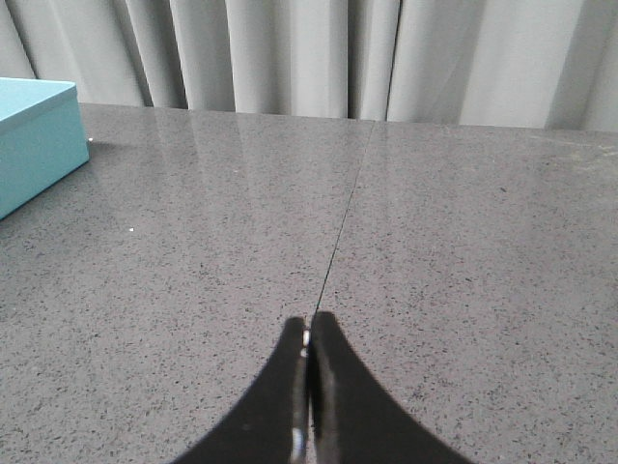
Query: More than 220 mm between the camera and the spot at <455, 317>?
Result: Yep
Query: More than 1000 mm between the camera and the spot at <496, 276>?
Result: Nope
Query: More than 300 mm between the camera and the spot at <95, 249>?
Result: Yep
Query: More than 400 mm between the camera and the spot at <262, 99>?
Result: Yep
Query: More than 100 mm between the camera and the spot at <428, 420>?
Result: Yep
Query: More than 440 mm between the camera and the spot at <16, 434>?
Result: Nope
